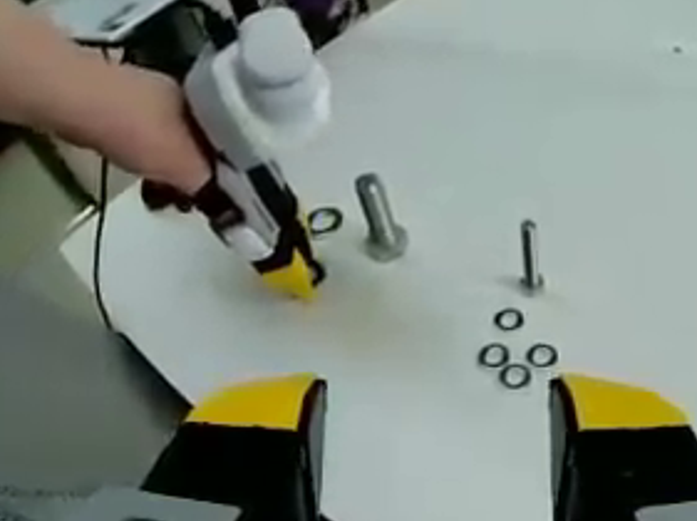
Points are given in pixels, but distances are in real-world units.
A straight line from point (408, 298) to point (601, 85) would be 12.5 in long.
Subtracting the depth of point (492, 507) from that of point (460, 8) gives 18.1 in.
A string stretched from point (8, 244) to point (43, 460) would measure 85.4 in.
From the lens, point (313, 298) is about 15.3 in away.
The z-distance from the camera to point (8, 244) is 81.1 in.
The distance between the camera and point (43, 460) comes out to 13.8 in.
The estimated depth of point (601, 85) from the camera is 18.7 in.
